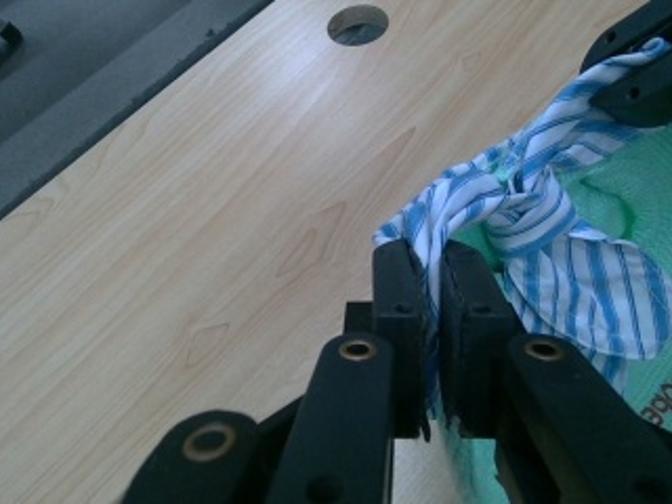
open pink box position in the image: not visible
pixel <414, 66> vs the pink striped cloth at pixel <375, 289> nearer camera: pink striped cloth not found
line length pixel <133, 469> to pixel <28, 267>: 15 cm
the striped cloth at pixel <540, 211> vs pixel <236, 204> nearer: the striped cloth at pixel <540, 211>
